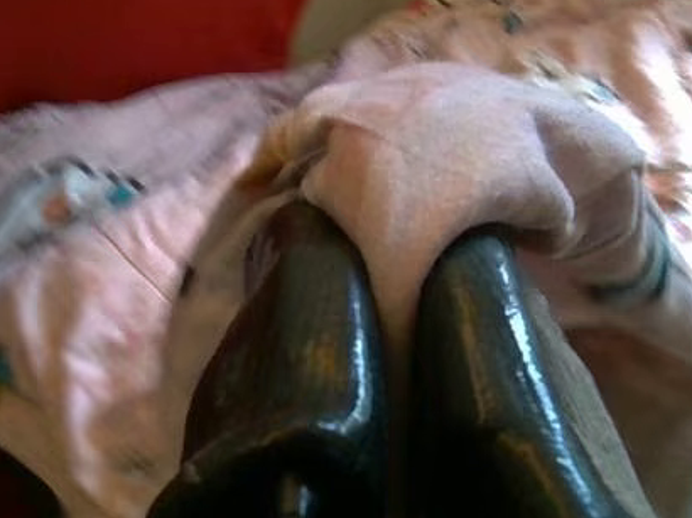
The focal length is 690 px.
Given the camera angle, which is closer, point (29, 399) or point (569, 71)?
point (29, 399)

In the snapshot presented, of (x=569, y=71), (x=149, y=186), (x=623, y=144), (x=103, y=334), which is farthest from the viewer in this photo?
(x=569, y=71)

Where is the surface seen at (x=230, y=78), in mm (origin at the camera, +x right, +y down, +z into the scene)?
(-160, -246, 946)

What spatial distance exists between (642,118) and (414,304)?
98.8cm

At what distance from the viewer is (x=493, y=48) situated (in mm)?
1129

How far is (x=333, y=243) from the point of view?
67mm

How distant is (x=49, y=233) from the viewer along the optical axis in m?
0.675

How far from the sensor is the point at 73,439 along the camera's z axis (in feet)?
1.695

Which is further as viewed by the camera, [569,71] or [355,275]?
[569,71]

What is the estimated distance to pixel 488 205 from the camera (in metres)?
0.073

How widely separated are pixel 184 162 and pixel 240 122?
0.117 meters

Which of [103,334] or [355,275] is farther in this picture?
[103,334]

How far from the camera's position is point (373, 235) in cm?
6.8

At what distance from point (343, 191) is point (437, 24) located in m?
1.208

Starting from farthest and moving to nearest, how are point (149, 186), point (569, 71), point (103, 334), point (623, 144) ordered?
1. point (569, 71)
2. point (149, 186)
3. point (103, 334)
4. point (623, 144)

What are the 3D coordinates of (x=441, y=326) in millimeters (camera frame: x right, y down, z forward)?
(9, 6, 62)

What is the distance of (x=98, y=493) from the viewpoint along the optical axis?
47.8 cm

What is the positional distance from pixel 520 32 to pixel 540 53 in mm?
103

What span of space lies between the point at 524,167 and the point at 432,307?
0.085ft

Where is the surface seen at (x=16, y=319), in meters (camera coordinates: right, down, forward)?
(-0.297, 0.055, 0.607)

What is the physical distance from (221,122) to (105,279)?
31.8cm

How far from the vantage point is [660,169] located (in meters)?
0.813

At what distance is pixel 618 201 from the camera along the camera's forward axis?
0.103m
